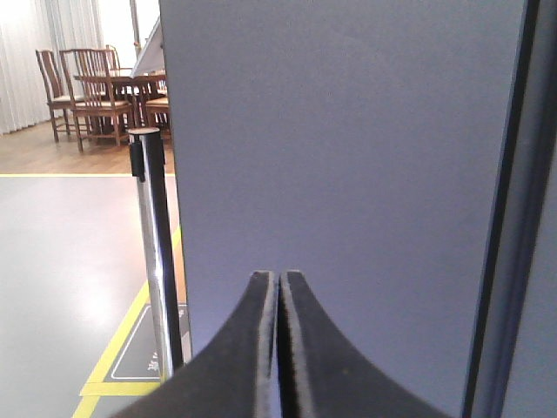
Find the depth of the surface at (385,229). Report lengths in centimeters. 52 cm
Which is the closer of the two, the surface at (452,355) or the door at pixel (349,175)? the door at pixel (349,175)
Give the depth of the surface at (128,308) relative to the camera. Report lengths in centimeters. 189 cm
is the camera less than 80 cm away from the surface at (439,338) yes
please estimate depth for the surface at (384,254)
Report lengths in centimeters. 53 cm
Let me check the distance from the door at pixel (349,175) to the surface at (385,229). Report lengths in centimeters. 8 cm
